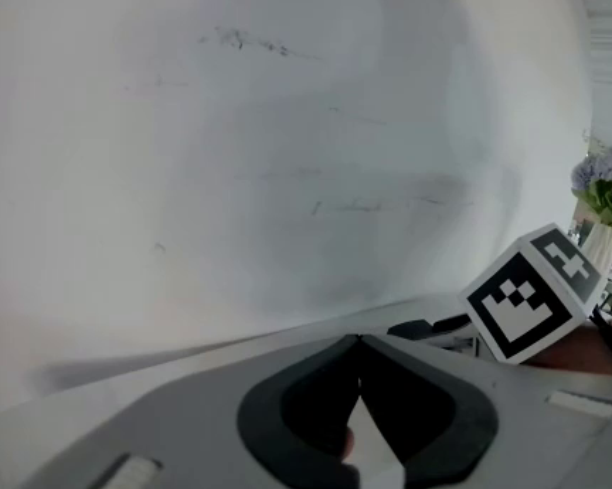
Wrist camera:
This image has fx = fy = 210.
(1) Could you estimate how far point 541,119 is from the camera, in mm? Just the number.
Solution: 290
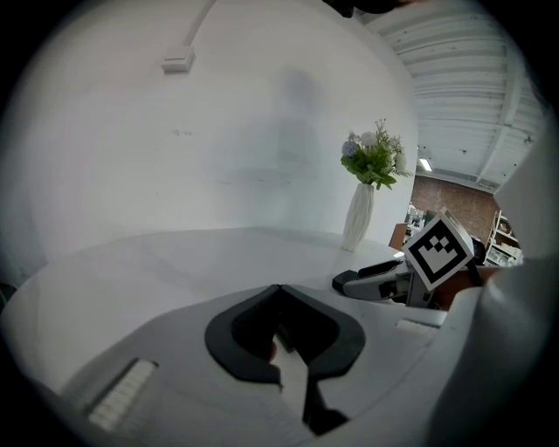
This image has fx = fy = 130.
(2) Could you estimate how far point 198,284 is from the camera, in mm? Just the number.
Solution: 205
